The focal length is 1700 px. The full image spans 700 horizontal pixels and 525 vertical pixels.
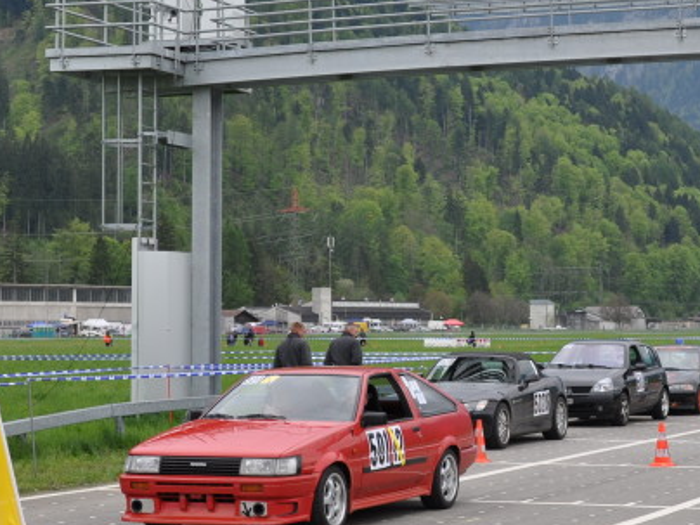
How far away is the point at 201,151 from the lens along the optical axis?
29330 mm

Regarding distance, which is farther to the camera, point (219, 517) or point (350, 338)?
point (350, 338)

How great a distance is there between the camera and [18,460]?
21.8 metres

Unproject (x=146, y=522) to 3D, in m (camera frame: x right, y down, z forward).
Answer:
(-1.72, 2.21, 14.67)

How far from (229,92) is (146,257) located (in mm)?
4038

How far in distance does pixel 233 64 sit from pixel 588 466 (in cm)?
1033

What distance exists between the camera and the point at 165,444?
48.4ft

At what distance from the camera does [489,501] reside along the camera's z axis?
17619mm

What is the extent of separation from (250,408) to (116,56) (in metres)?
13.7

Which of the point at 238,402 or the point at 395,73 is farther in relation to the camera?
the point at 395,73

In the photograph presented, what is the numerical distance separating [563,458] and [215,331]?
25.7 ft

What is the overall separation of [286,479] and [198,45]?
16.1m

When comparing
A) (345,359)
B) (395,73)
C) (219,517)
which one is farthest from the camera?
(395,73)

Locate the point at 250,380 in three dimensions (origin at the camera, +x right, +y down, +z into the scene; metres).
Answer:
(-0.95, 1.13, 16.50)

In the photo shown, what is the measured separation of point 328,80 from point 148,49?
2936 millimetres

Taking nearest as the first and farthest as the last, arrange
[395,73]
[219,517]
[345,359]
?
[219,517] < [345,359] < [395,73]

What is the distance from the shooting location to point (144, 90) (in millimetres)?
29081

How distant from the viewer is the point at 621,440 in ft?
86.5

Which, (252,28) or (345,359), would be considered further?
(252,28)

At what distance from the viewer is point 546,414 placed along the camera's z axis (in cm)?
2632

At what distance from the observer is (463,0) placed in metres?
28.8

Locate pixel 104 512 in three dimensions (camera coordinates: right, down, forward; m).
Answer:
(-2.37, 2.43, 16.85)

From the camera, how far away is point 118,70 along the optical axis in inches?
1125
